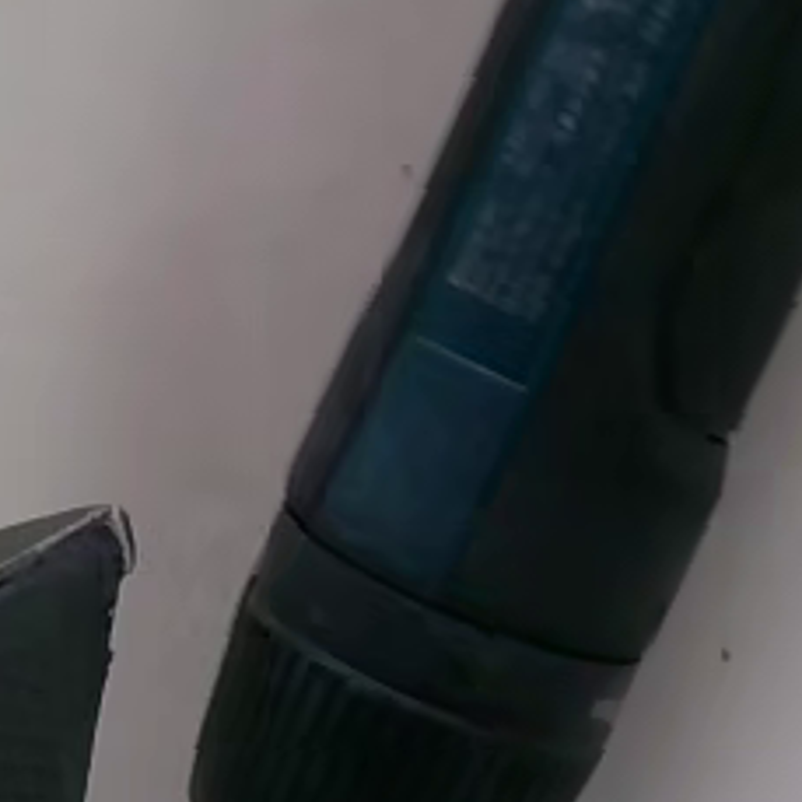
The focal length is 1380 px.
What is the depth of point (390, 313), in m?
0.114
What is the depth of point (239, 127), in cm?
14.9
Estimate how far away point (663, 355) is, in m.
0.110
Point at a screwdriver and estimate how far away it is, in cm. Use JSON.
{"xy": [506, 471], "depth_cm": 11.0}
